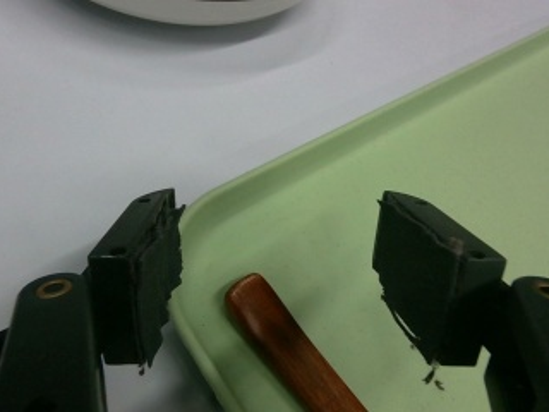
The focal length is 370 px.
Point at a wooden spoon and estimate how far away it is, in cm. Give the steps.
Position in the image: (292, 349)
Endpoints: (271, 369), (309, 340)
Size in the image = sqrt((309 - 271)**2 + (369 - 340)**2) = 48 px
True size ~ 1.5 cm
Distance = focal length * true size / size in the image = 370 * 1.5 / 48 = 11.6 cm
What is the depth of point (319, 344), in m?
0.12
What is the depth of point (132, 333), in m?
0.07
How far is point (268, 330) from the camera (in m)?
0.11
